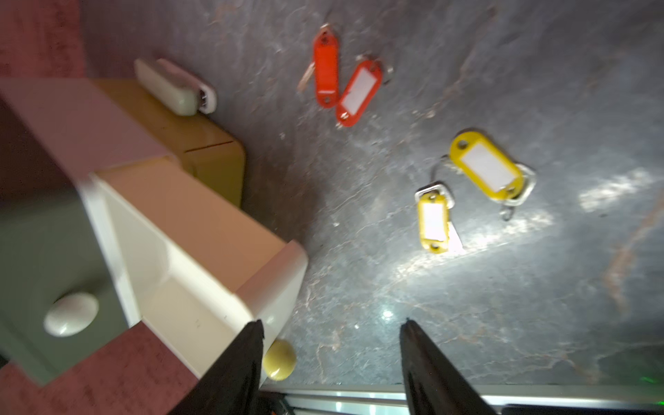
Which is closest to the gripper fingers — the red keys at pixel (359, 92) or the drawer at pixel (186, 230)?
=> The drawer
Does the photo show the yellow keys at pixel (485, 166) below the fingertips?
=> No
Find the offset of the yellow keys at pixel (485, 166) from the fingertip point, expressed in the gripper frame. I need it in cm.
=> Right by 10.1 cm, up by 4.1 cm and forward by 8.3 cm
